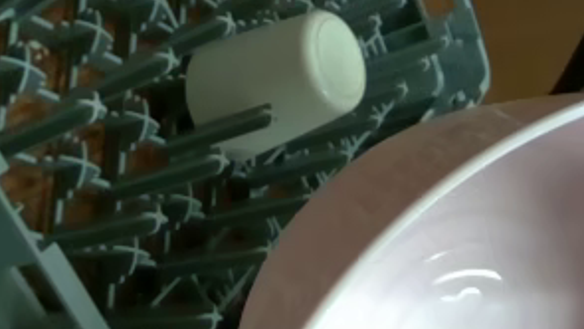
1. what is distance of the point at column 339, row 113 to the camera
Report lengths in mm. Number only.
360
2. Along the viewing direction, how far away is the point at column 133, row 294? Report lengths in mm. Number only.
351
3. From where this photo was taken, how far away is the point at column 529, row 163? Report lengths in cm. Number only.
12.3
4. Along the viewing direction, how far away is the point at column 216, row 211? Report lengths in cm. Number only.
40.2
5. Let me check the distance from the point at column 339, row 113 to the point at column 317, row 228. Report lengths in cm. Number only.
26.1
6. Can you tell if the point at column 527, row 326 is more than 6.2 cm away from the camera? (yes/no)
yes
